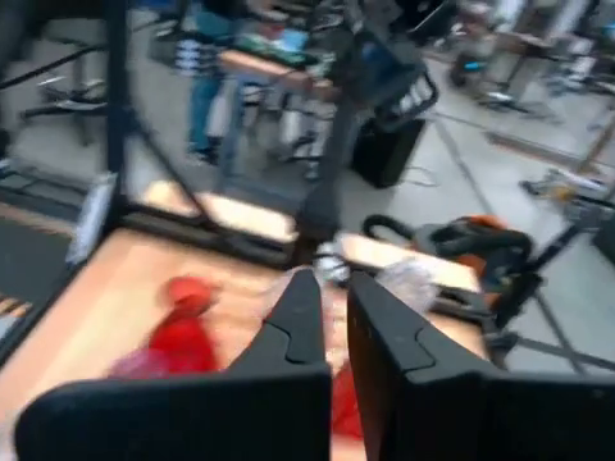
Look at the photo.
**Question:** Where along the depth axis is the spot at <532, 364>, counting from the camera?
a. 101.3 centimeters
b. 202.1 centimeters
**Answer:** b

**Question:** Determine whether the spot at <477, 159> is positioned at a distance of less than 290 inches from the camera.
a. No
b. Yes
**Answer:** b

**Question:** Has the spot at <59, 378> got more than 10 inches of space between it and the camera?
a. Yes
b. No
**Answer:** a

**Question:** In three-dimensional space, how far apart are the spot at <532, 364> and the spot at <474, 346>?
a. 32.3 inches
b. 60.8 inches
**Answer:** b

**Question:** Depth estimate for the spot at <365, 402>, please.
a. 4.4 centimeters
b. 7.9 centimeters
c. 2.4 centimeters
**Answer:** b

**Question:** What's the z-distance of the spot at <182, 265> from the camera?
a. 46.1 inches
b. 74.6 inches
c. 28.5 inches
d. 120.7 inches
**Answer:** c

